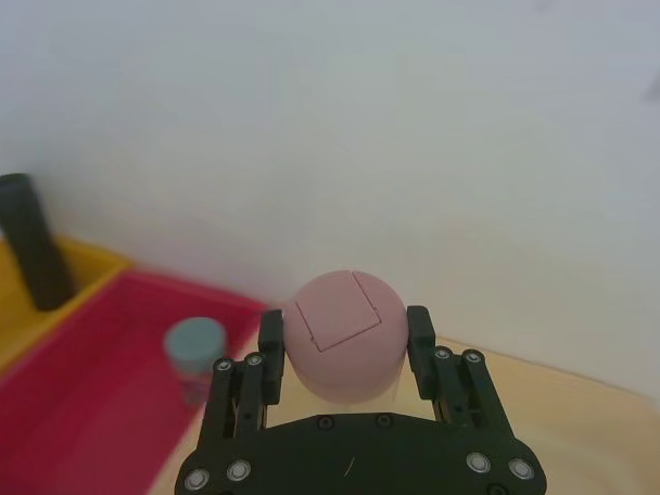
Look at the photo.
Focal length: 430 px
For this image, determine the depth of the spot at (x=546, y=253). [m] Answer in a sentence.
From the viewpoint of this photo, the spot at (x=546, y=253) is 0.305 m away.
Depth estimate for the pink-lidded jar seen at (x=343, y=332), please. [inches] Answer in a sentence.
Along the camera's viewing axis, the pink-lidded jar seen at (x=343, y=332) is 5.8 in out.
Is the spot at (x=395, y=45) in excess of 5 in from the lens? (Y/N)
Y
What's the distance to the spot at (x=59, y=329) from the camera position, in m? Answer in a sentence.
The camera is separated from the spot at (x=59, y=329) by 0.390 m.
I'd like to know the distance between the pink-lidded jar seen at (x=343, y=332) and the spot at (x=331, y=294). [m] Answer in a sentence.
distance from the pink-lidded jar seen at (x=343, y=332) to the spot at (x=331, y=294) is roughly 0.015 m
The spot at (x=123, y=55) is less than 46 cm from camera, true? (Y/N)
Y
